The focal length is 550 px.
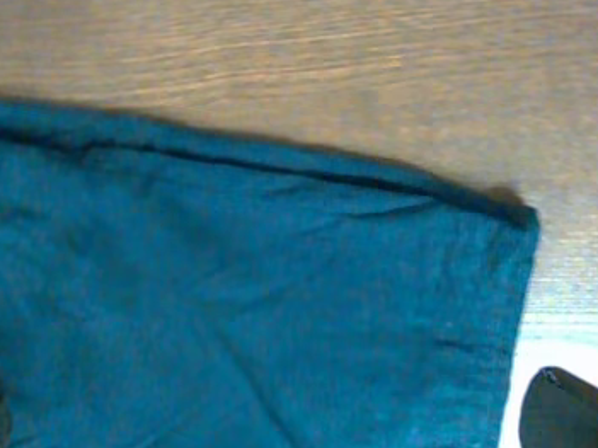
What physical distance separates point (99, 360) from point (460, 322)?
229 millimetres

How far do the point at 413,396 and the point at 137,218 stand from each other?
204 mm

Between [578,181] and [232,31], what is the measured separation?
22.8cm

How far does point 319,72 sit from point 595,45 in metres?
0.161

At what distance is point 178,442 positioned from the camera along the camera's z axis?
0.356 metres

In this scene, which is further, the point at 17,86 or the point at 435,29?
the point at 17,86

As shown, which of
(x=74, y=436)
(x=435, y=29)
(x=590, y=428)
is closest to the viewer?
(x=590, y=428)

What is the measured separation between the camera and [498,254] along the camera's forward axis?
332 mm

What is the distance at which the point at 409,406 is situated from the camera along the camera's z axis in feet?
1.137

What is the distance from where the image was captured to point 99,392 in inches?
14.06

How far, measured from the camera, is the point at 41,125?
0.354 metres

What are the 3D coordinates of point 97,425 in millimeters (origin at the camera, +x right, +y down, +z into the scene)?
(-131, 130, 357)

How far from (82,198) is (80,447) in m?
0.161

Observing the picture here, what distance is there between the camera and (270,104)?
345 millimetres

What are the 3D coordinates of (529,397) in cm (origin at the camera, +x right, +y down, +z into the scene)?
(3.9, 3.0, 9.9)

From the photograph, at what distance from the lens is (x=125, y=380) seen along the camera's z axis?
0.357 m

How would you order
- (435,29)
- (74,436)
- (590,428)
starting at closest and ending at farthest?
(590,428), (435,29), (74,436)

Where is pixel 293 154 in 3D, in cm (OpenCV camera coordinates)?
(-0.4, -4.4, 34.3)

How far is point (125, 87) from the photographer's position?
13.88 inches

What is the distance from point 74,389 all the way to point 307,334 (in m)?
0.157

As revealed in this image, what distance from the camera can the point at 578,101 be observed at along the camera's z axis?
1.079ft

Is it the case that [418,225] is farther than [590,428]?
Yes
